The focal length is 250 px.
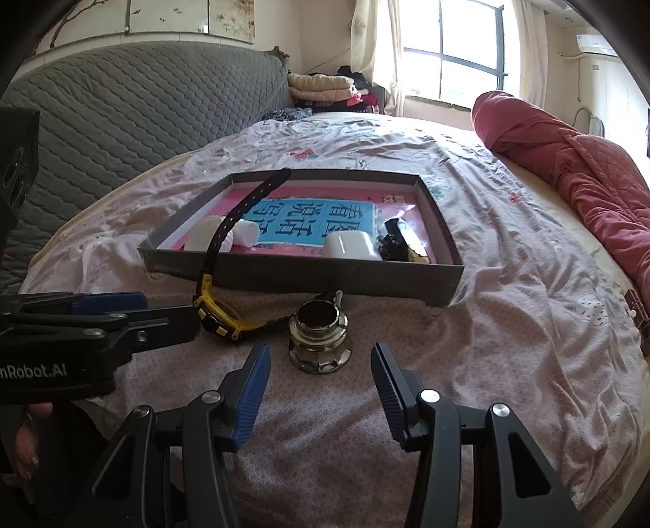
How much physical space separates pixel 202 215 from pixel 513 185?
0.644m

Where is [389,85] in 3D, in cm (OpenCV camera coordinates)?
(70.5, -208.2, 193.3)

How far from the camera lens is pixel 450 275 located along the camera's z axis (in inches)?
6.43

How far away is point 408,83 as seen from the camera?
2.371m

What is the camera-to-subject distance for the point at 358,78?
1817 millimetres

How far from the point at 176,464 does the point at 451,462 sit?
0.154m

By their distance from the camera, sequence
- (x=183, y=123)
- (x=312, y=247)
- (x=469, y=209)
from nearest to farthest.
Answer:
(x=312, y=247) → (x=469, y=209) → (x=183, y=123)

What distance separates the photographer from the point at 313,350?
5.73 inches

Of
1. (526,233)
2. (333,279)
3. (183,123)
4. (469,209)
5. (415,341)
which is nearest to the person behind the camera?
(415,341)

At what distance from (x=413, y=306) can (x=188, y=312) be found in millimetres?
151

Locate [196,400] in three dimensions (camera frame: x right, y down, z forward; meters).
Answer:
(-0.042, 0.039, 0.069)

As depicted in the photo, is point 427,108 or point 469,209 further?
point 427,108

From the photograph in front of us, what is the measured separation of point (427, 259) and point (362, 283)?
0.056 m

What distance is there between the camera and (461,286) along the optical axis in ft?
0.623

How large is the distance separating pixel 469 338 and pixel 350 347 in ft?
0.277

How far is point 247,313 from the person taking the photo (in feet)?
0.620

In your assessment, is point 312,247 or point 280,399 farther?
point 312,247

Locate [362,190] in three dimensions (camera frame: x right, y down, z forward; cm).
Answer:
(5.9, -13.8, 34.6)

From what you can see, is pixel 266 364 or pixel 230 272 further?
pixel 230 272

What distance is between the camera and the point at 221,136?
0.927 meters

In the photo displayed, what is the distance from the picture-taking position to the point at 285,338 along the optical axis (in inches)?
6.73

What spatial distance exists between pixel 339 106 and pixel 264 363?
6.613ft

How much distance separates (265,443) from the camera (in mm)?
114
